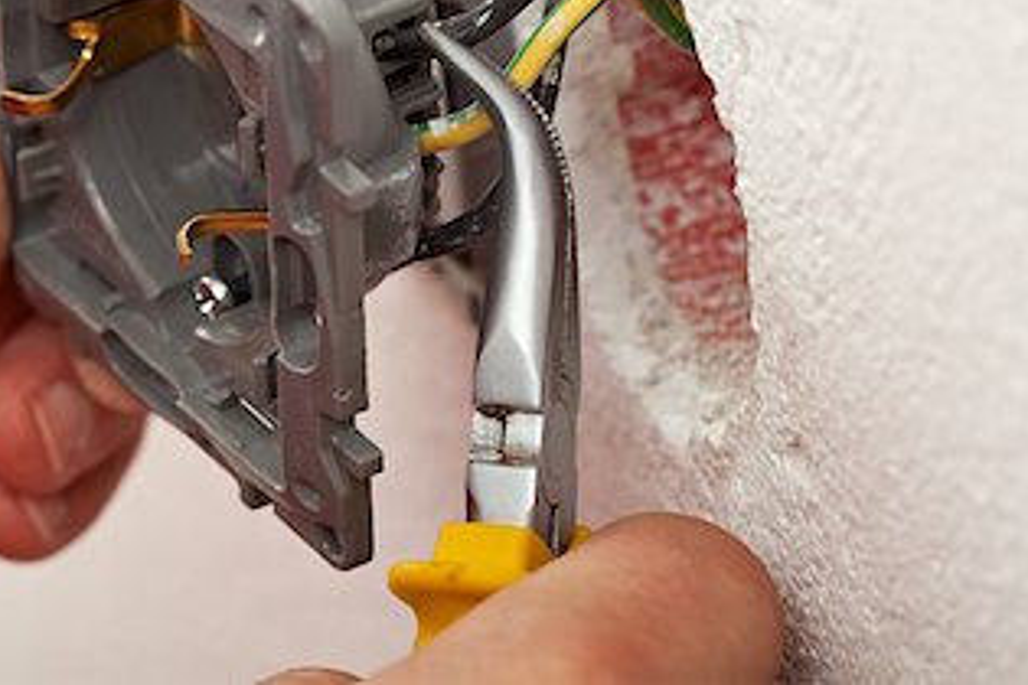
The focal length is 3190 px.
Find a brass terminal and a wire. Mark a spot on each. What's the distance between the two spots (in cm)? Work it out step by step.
Brass terminal: pixel (112, 47), depth ≈ 31.8 cm
Wire: pixel (556, 40), depth ≈ 28.6 cm
Offset in the image plane ≈ 4.4 cm
Depth offset = 31.8 - 28.6 = 3.2 cm
Straight-line distance = √(offset in the image plane² + depth offset²) = √(4.4² + 3.2²) = 5.4 cm
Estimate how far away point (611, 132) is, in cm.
31.7
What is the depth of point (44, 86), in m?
0.32
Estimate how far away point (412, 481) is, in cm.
38.3
